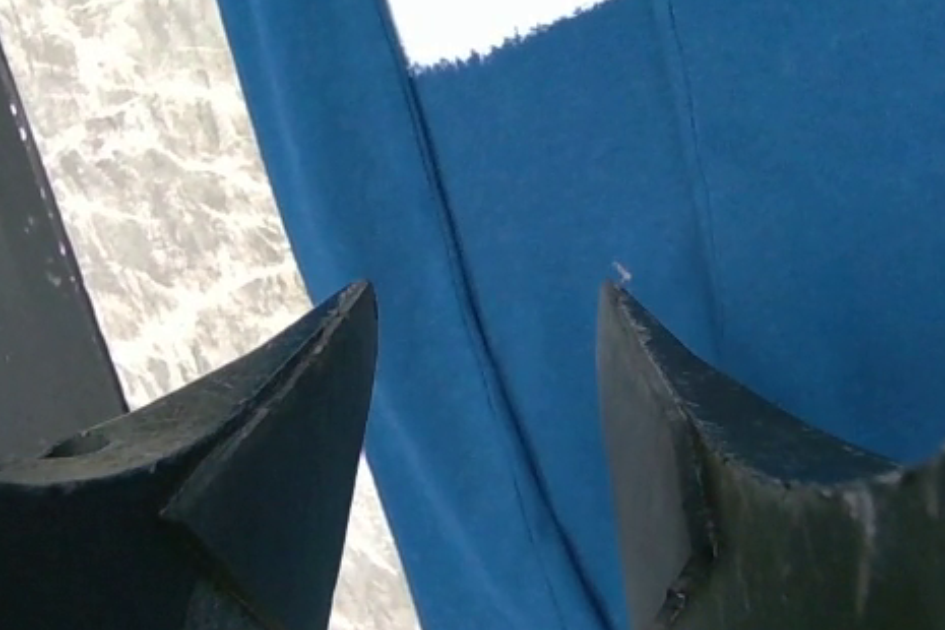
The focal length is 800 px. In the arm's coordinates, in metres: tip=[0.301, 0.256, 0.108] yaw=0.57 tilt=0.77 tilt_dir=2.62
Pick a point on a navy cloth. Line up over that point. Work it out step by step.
Navy cloth: pixel (850, 143)
Spot straight below the gripper: (628, 207)
Offset right in the image ≈ 0.058 m
Offset up in the image ≈ 0.021 m
Image right, in the arm's axes = (cos(yaw), sin(yaw)) = (cos(0.57), sin(0.57)) = (0.842, 0.540)
Image up, in the arm's axes = (-sin(yaw), cos(yaw)) = (-0.540, 0.842)
Move = offset right × image right + offset up × image up = 0.058 × (0.842, 0.540) + 0.021 × (-0.540, 0.842) = (0.037, 0.049) m
New position = tip + move = (0.301, 0.256) + (0.037, 0.049) = (0.338, 0.305) m
Distance to move = √(0.037² + 0.049²) = 0.061 m
Lined up already (within 0.02 m)? 0.061 ≥ 0.02, so no
